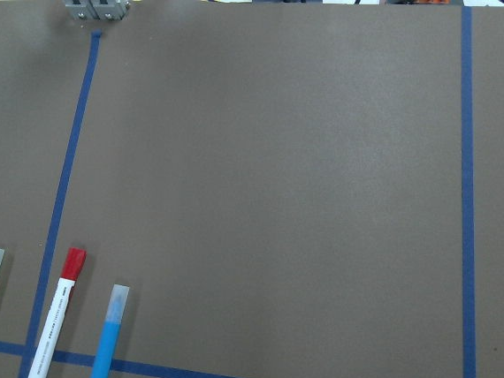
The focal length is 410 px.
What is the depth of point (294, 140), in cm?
41.3
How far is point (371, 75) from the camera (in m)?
0.421
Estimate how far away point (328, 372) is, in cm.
35.5
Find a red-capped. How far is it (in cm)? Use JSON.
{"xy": [76, 255], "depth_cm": 40.1}
